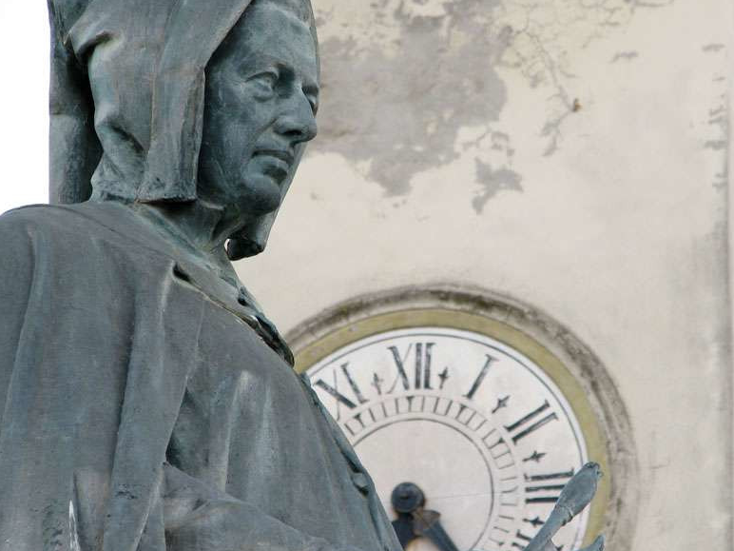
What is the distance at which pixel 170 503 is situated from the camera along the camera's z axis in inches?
222

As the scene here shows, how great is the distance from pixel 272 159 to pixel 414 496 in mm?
15011

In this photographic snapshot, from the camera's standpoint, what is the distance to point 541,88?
21.7 m

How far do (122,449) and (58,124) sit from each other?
2.26 ft

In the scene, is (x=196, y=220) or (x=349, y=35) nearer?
(x=196, y=220)

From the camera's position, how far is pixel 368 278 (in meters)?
21.9

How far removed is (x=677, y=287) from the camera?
21.4 metres

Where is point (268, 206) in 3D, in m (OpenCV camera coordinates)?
(-0.11, -0.08, 6.14)

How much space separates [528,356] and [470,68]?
1.21 m

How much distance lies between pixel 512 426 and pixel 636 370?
0.52 m

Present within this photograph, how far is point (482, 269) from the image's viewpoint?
852 inches

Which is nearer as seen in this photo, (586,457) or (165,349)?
(165,349)

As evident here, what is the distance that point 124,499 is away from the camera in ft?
18.2

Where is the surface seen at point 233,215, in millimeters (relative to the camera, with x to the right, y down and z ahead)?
(-146, -66, 6142)

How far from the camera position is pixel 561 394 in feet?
69.8

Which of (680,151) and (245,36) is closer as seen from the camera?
(245,36)

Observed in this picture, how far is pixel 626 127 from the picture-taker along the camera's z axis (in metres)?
21.6

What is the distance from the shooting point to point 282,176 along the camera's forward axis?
6.15 meters

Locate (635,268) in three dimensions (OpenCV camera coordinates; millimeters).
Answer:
(1026, -25, 21401)

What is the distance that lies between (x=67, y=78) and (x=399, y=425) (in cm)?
1539

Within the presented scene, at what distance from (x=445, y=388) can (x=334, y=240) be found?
864mm
